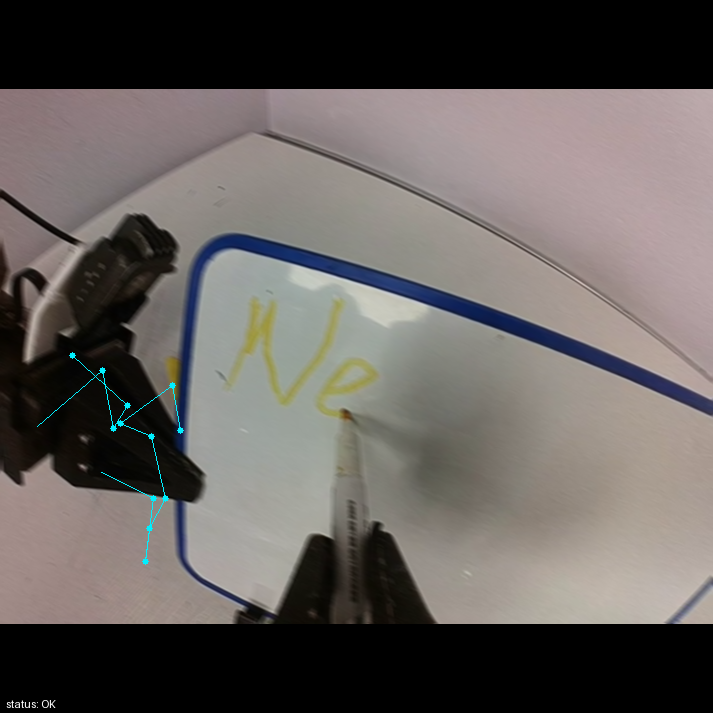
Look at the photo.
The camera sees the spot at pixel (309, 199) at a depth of 47.9 cm.
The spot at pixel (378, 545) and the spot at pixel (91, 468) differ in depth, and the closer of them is the spot at pixel (378, 545).
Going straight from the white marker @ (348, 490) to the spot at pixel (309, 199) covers 45.4 cm.
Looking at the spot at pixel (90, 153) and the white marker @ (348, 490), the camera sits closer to the white marker @ (348, 490).
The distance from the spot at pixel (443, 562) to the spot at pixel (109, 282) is 18.5 cm.
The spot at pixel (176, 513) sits 18.9 cm from the camera.
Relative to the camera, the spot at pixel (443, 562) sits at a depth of 15.3 cm.
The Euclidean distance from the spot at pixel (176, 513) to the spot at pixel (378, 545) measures 15.5 cm.
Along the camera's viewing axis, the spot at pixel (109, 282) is 13.0 cm out.
